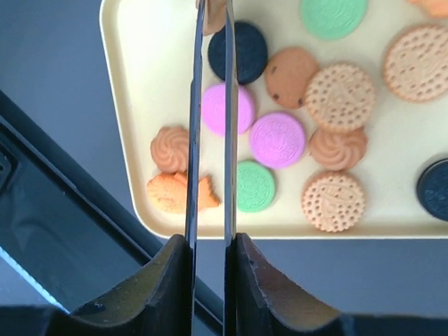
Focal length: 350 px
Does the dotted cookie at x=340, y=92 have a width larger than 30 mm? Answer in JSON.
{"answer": true}
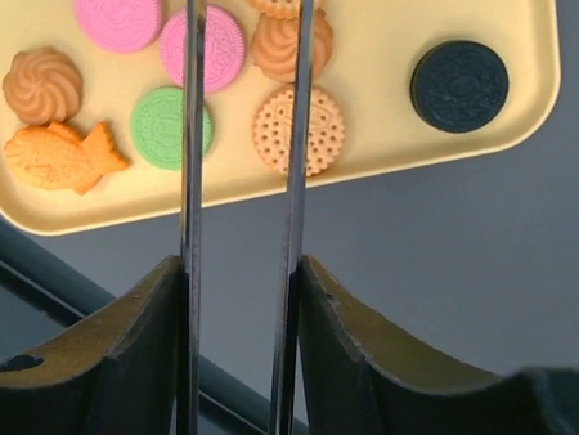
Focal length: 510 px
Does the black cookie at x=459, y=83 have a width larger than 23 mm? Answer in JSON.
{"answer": true}
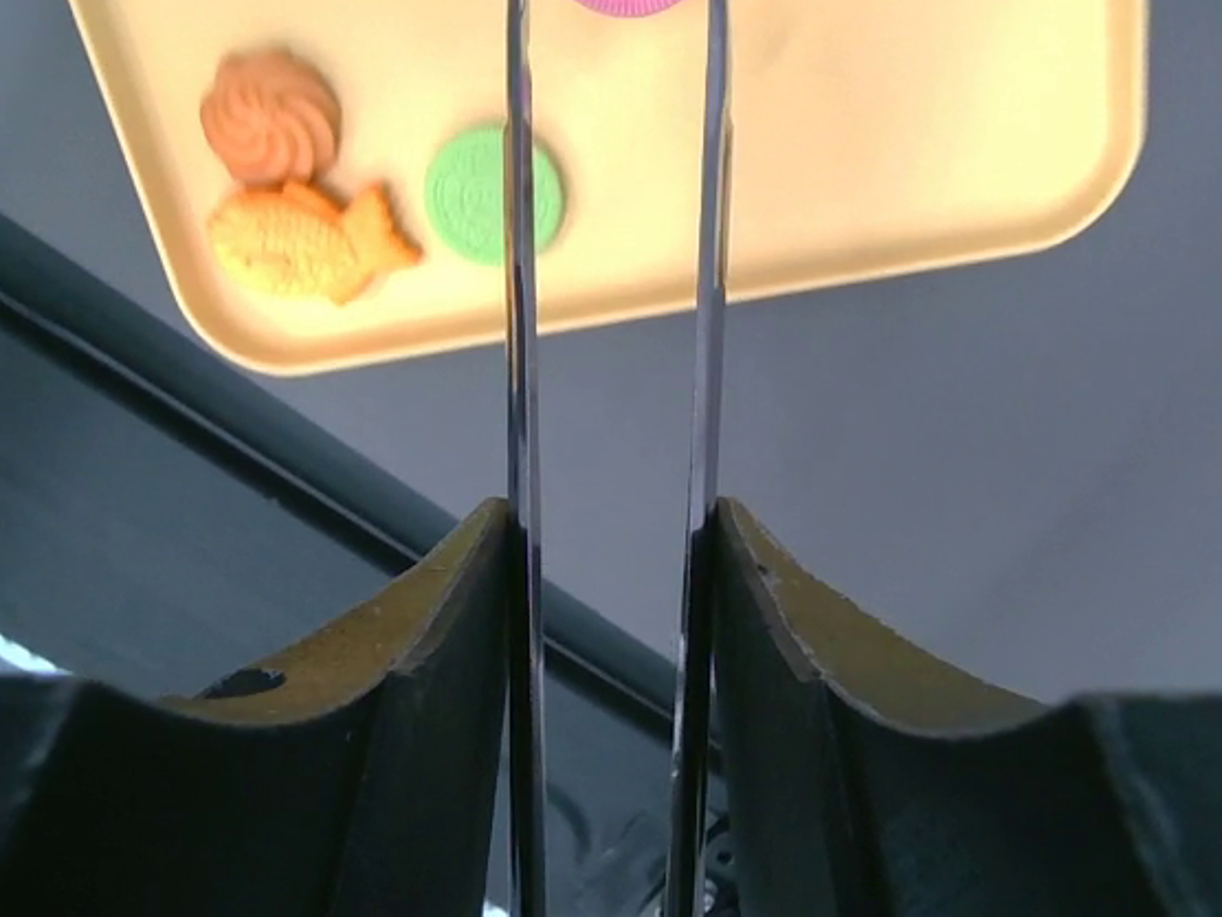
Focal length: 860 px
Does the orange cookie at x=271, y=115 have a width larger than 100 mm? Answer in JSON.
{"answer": false}
